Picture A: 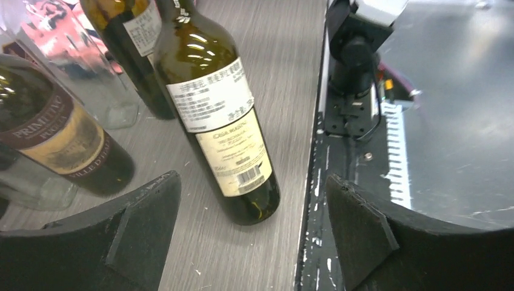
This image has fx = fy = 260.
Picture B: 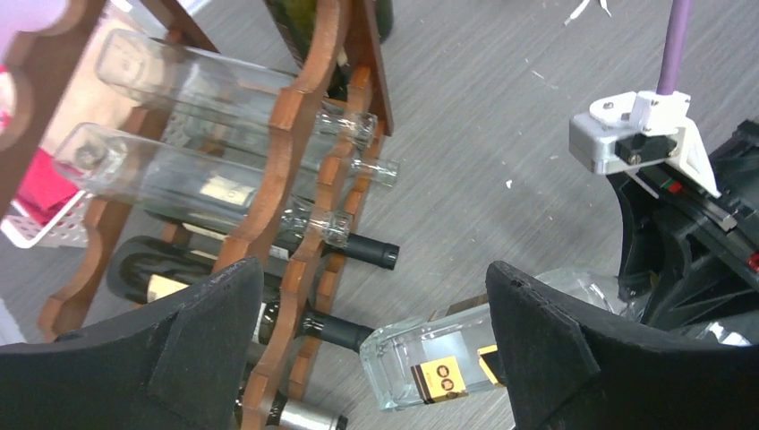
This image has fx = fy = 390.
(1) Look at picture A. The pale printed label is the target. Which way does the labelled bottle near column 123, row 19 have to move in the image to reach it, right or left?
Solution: right
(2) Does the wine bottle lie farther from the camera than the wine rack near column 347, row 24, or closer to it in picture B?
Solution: farther
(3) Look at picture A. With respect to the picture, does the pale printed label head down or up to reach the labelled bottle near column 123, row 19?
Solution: up
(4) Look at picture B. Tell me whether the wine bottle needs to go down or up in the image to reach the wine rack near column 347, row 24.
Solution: up
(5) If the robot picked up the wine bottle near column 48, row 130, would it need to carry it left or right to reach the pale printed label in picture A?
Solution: right
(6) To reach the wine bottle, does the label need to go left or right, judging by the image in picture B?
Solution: left
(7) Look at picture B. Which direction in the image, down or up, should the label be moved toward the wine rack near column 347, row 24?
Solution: up
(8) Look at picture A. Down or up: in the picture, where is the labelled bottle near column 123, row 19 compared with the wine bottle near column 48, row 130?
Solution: up
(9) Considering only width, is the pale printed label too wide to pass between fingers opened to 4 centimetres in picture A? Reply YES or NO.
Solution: YES
